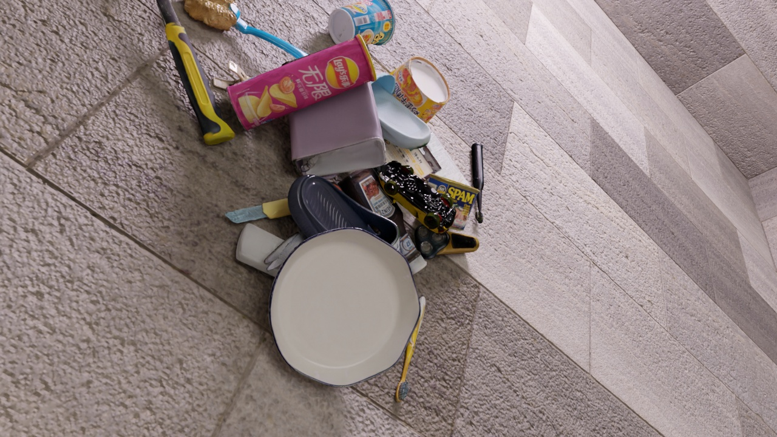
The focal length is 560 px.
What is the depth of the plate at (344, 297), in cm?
73.7
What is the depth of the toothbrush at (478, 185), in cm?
118.3
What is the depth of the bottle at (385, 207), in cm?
92.5
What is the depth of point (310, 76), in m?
0.788
